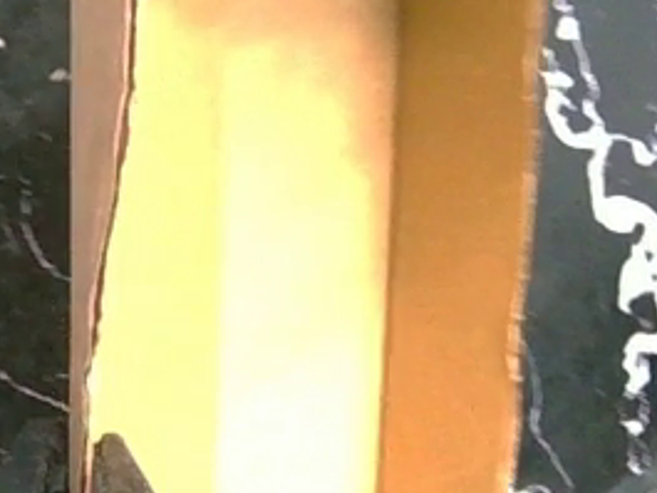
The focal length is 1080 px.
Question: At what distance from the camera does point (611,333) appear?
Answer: 15.8 in

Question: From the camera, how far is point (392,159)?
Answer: 12.6 in

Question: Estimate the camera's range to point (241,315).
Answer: 12.0 in

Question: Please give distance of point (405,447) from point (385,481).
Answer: 0.6 in

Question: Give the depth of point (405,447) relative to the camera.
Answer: 13.3 in

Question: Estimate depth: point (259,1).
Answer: 11.2 in

